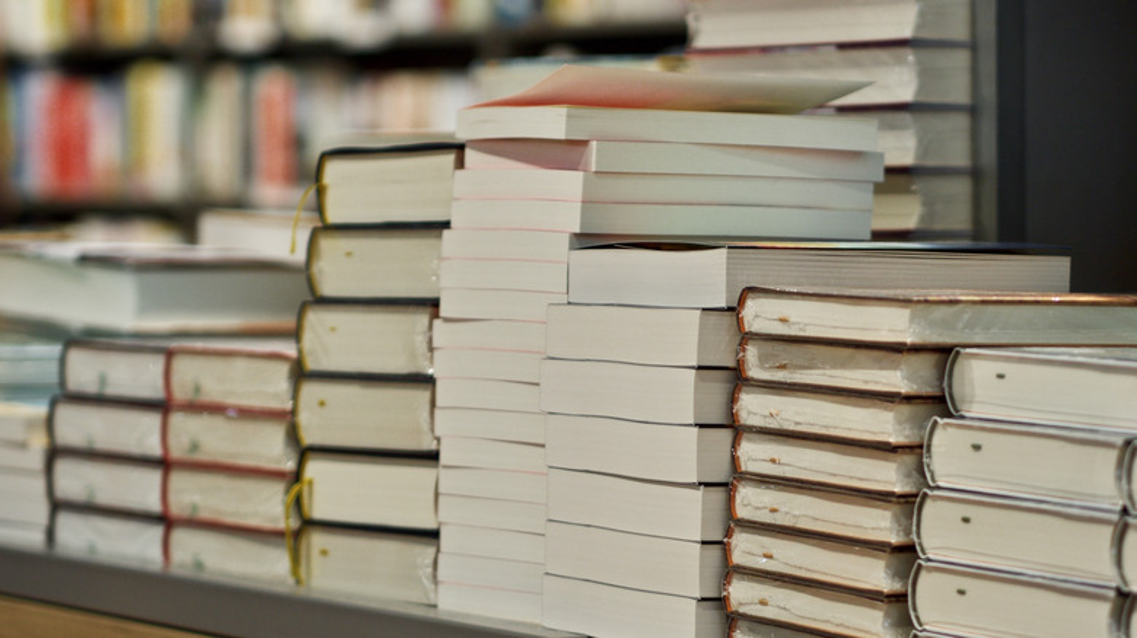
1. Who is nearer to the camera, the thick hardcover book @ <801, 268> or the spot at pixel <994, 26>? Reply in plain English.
From the camera's viewpoint, the closer of the thick hardcover book @ <801, 268> and the spot at pixel <994, 26> is the thick hardcover book @ <801, 268>.
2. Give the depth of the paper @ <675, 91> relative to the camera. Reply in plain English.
From the viewpoint of this photo, the paper @ <675, 91> is 118.1 cm away.
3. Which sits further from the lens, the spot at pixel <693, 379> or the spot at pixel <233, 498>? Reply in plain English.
Between the spot at pixel <233, 498> and the spot at pixel <693, 379>, the one lying at greater depth is the spot at pixel <233, 498>.
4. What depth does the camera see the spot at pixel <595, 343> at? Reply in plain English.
In camera coordinates, the spot at pixel <595, 343> has a depth of 112.2 cm.
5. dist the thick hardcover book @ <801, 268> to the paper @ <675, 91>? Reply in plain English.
The segment joining the thick hardcover book @ <801, 268> and the paper @ <675, 91> has a length of 13.4 cm.
